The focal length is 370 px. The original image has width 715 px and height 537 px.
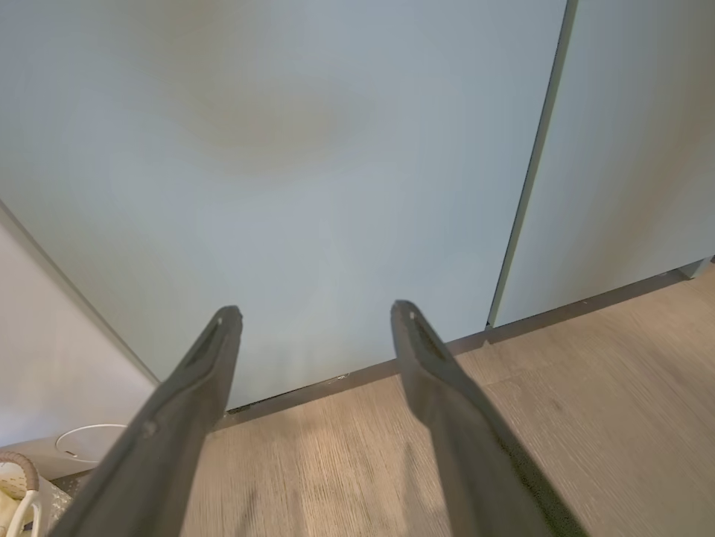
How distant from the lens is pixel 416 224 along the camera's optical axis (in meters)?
0.351

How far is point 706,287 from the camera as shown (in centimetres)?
65.6

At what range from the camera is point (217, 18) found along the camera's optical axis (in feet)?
0.632

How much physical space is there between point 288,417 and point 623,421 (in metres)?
0.462

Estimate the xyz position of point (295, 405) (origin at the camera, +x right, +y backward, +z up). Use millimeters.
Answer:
(-94, -547, -211)

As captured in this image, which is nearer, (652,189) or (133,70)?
(133,70)

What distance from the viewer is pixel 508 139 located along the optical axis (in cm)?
32.2

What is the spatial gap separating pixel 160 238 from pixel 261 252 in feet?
0.270

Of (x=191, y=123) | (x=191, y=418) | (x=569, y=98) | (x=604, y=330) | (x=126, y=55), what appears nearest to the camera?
(x=191, y=418)

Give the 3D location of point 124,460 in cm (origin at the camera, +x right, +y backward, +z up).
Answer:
(-3.9, -5.6, -3.3)

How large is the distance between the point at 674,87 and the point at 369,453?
52.6cm

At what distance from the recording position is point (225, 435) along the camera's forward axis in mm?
520

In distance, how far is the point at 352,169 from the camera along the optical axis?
0.946 ft

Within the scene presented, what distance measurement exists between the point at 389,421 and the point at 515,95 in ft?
1.424

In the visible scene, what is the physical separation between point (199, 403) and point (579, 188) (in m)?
0.432

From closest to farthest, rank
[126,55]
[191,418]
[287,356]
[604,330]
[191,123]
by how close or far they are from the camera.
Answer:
[191,418] → [126,55] → [191,123] → [287,356] → [604,330]

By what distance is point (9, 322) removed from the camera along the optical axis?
268 millimetres

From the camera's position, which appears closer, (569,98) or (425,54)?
(425,54)

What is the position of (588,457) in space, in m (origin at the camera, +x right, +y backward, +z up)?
(0.297, -0.483, -0.243)

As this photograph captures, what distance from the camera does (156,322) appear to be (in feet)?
1.058

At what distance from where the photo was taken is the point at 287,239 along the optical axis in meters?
0.311

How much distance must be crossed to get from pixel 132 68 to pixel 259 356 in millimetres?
306

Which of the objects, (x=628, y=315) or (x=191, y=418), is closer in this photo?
(x=191, y=418)
